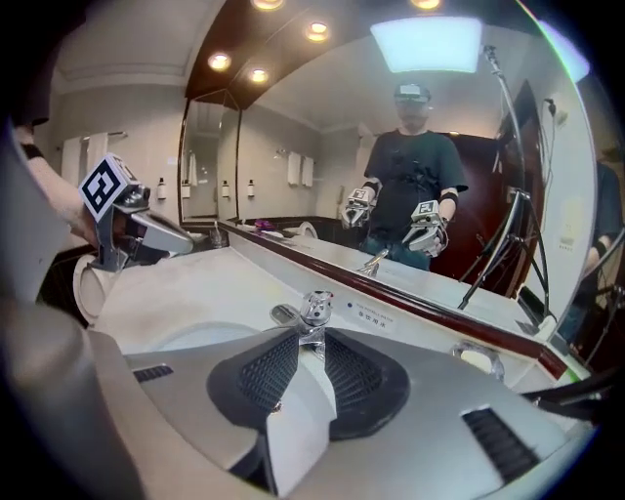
Please tell me the depth of the surface at column 318, row 157 as seen from the camera. [cm]
It's 185 centimeters away.
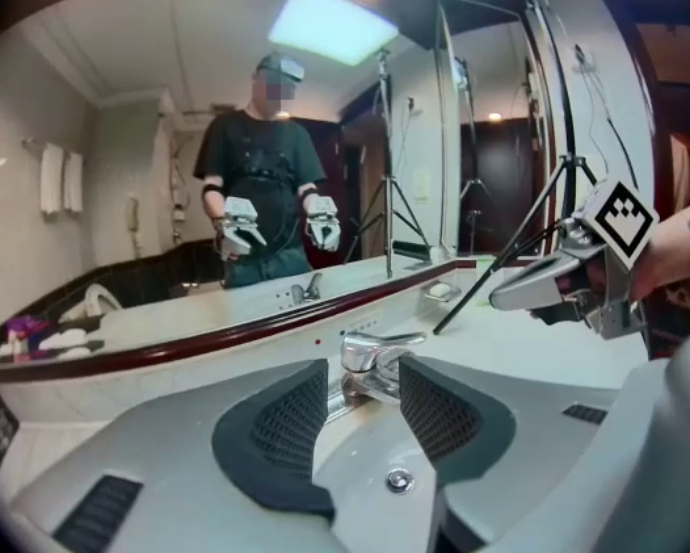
Please tell me the depth of the surface at column 491, row 359 as seen from the camera. [cm]
It's 33 centimeters away.
